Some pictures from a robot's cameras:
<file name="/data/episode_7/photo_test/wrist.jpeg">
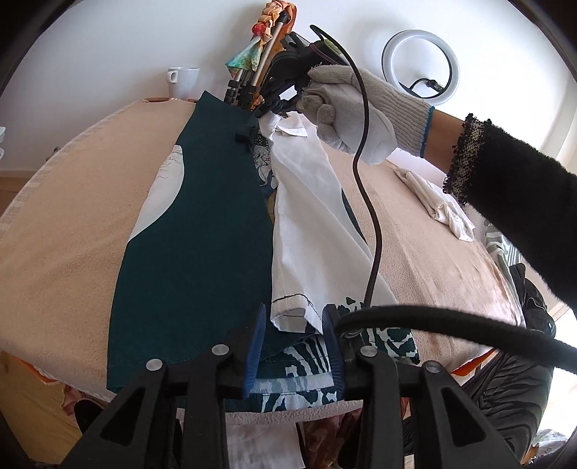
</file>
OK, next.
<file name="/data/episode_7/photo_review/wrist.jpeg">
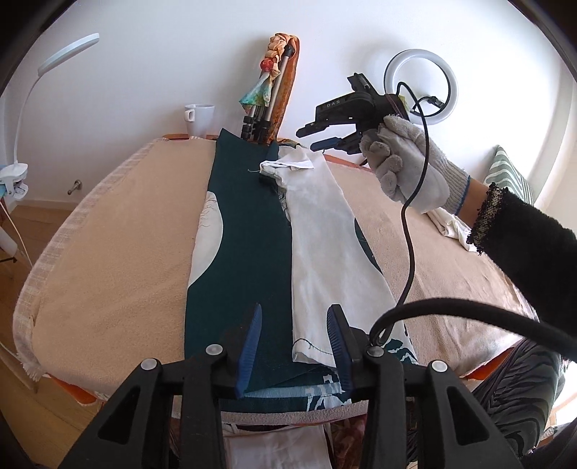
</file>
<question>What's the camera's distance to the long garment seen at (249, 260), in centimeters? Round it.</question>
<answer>23 cm</answer>
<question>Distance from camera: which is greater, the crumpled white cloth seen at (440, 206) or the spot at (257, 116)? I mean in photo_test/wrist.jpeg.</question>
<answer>the crumpled white cloth seen at (440, 206)</answer>
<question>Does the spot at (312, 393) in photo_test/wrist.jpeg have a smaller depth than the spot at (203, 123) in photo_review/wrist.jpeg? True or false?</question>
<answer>true</answer>
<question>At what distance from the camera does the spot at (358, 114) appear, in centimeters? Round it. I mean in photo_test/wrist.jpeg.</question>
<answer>17 cm</answer>
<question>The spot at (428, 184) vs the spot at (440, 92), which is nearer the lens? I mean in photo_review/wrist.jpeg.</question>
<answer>the spot at (428, 184)</answer>
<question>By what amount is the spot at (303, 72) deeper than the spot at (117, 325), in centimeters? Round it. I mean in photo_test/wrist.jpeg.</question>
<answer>10 cm</answer>
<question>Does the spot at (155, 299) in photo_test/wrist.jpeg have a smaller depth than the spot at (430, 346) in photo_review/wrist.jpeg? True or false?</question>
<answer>true</answer>
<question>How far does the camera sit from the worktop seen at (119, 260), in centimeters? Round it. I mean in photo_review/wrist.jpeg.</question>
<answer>19 cm</answer>
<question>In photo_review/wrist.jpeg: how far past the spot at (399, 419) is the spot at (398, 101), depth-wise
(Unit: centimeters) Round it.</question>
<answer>18 cm</answer>
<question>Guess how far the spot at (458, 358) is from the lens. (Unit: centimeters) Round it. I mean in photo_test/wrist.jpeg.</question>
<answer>19 cm</answer>
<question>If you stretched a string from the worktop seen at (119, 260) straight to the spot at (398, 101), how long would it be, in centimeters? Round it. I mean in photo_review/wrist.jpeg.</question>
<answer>39 cm</answer>
